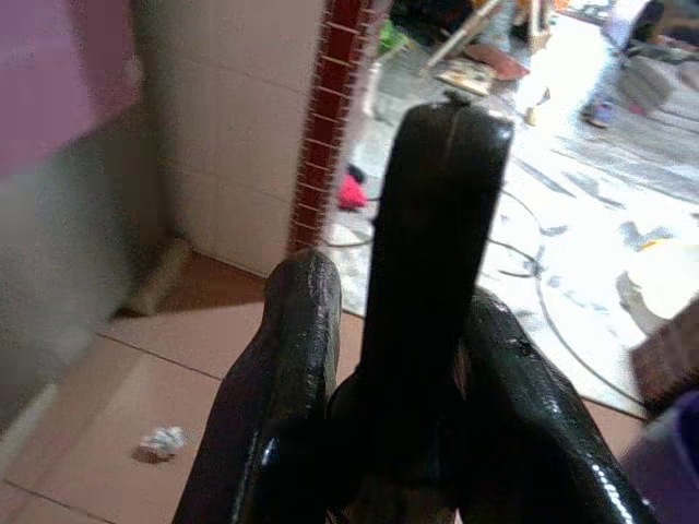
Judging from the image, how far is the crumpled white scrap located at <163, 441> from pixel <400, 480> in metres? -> I get 0.84 meters.
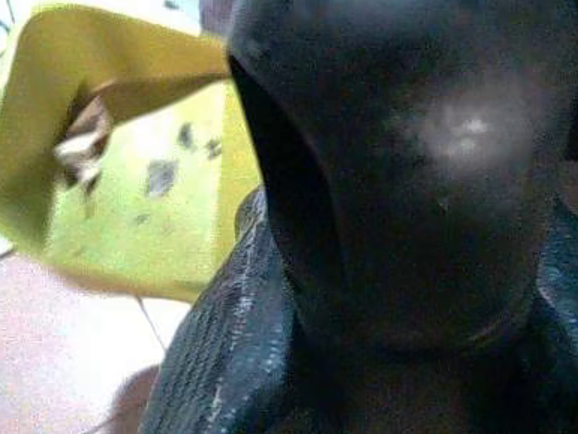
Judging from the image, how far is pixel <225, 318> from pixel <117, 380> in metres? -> I get 0.84 meters.
